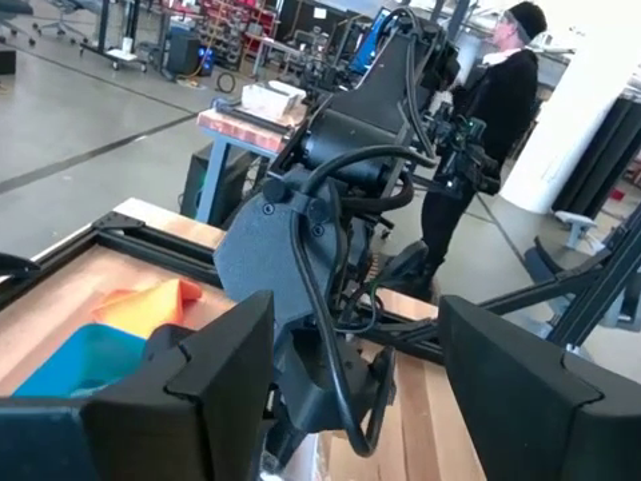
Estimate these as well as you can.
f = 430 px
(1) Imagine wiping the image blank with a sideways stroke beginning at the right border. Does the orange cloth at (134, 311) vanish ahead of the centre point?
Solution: no
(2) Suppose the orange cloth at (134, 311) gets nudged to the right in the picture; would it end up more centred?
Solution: yes
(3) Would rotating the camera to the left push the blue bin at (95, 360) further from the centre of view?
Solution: no
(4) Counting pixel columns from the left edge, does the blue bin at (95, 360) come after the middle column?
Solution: no
